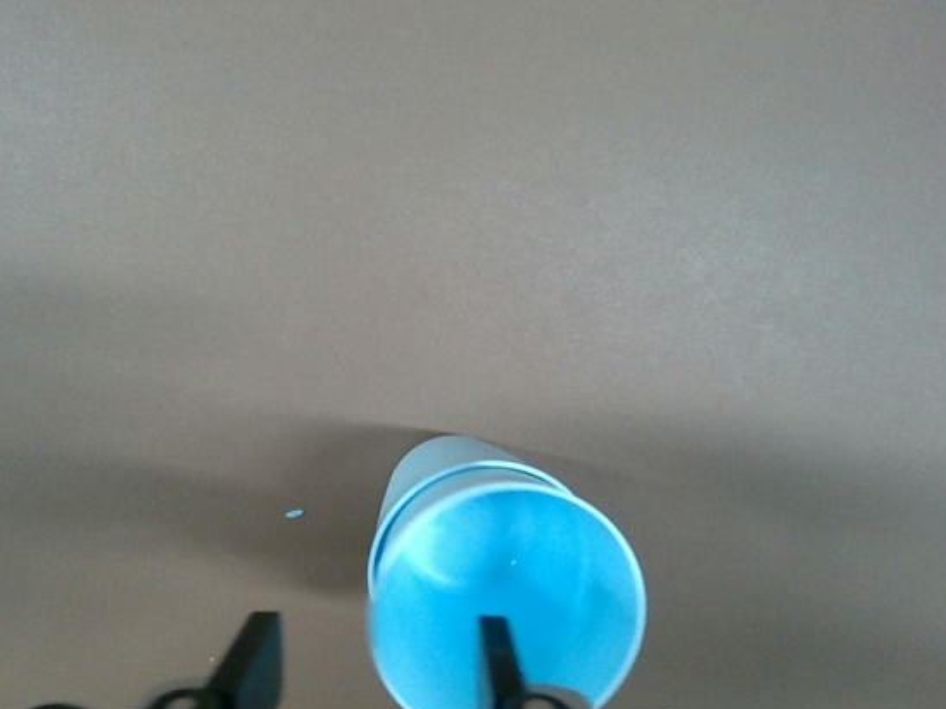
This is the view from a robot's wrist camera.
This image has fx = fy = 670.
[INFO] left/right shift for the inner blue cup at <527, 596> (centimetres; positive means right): +5.3
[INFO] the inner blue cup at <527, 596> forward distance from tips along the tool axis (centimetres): 10.3
